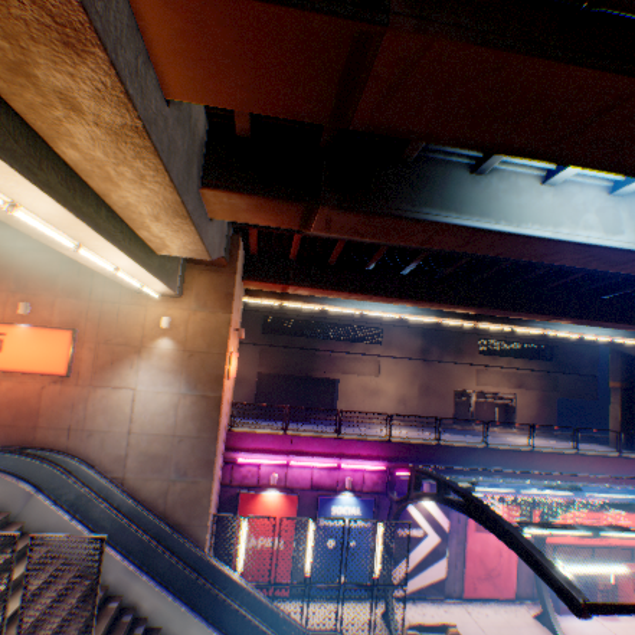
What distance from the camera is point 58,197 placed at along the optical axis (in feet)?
21.8

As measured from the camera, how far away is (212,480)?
16508mm

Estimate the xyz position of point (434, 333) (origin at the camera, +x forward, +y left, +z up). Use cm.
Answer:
(4385, -1130, -155)

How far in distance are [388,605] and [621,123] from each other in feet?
63.6

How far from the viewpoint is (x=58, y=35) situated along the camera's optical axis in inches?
157

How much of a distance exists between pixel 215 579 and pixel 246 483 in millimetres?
5167

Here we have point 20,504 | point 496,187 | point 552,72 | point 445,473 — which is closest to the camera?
point 552,72

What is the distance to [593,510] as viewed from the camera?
72.9 feet

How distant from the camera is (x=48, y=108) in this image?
5266mm

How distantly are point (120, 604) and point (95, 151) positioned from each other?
10.9 m

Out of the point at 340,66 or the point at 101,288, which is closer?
the point at 340,66

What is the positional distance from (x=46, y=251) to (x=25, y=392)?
490 cm

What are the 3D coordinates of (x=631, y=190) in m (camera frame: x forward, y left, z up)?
(10.38, -7.29, 2.93)

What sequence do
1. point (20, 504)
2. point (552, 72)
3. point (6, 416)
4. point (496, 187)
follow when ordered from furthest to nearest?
point (6, 416), point (20, 504), point (496, 187), point (552, 72)

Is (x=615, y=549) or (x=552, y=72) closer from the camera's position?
(x=552, y=72)

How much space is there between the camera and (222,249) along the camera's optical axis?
14901 millimetres

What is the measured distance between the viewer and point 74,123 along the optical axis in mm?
5541

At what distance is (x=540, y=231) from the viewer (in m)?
10.5

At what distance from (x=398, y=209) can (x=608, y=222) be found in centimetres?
520

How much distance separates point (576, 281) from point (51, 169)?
22.0m

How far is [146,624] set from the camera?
11.6 metres

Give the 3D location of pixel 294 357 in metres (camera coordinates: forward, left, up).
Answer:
(42.39, 2.03, -3.73)

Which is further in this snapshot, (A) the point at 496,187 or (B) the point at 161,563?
(B) the point at 161,563
